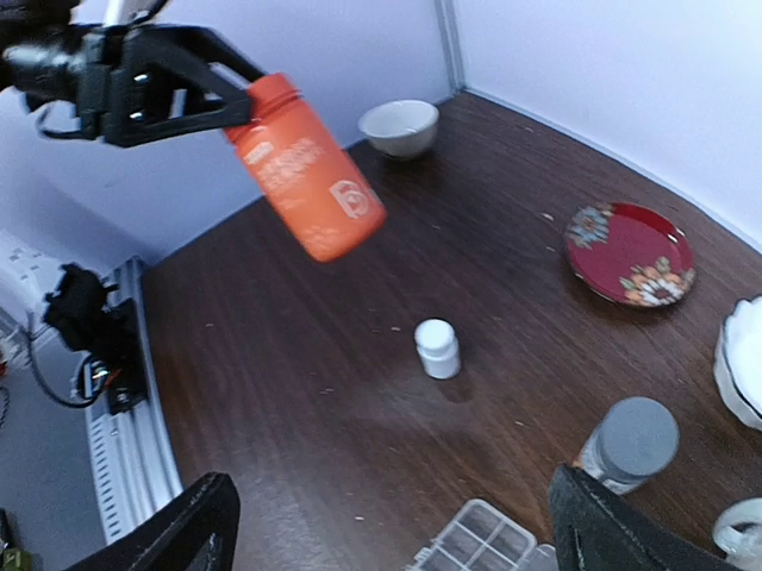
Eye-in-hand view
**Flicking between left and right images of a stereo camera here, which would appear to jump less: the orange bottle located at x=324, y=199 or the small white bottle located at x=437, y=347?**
The small white bottle

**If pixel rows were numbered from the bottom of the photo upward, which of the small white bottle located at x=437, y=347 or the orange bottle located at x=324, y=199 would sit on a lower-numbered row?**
The small white bottle

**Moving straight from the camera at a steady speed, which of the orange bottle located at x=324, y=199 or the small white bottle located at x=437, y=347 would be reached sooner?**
The orange bottle

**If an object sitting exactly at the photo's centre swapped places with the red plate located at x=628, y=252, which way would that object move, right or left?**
Right

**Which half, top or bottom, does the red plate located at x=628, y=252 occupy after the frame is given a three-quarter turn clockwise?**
Top

